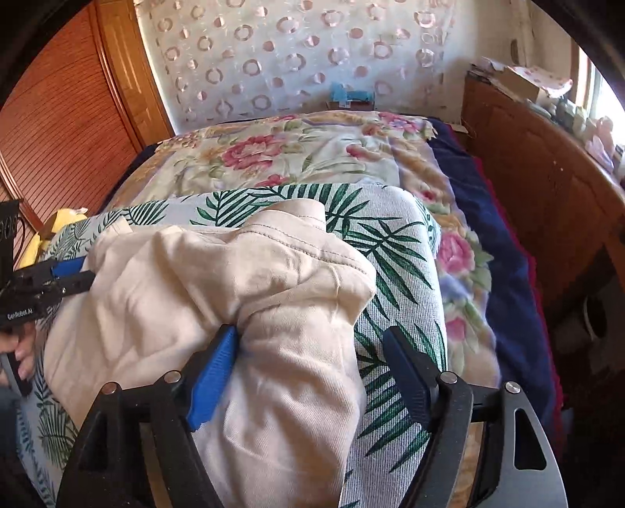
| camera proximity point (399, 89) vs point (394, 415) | Point (394, 415) |
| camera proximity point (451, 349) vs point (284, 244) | Point (284, 244) |
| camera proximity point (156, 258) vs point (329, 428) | Point (329, 428) |
